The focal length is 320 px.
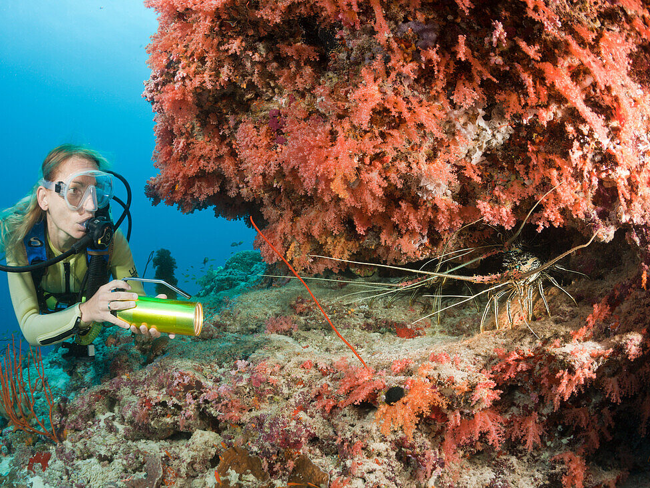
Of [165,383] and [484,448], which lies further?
[165,383]

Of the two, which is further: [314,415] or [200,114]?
[200,114]

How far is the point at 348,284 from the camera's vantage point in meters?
4.46

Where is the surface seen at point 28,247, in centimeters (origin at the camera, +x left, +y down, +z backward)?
(302, 3, -313)

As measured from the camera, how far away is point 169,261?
325 inches

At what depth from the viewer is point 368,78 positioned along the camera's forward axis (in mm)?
2266

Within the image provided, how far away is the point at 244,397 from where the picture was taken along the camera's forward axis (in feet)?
8.27

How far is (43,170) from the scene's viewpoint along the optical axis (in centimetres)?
332

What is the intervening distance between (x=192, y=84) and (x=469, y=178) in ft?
8.17

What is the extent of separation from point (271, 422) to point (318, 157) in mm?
1951

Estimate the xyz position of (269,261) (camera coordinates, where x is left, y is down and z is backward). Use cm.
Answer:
(64, 20, -362)

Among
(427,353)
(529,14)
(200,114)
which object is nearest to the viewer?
(529,14)

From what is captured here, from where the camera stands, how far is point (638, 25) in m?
2.09

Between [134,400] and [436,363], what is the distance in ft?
8.62

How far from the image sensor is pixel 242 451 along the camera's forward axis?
2.19m

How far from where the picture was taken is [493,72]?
2.28m

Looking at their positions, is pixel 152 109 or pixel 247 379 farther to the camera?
pixel 152 109

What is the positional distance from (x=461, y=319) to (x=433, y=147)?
186cm

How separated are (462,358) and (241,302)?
11.0 feet

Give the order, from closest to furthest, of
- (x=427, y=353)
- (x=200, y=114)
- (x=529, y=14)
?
(x=529, y=14) → (x=427, y=353) → (x=200, y=114)

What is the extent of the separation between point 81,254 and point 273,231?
2.29 metres

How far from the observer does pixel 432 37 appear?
2.23m

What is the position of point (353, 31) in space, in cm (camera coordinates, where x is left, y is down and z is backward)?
(-20, -154, -232)
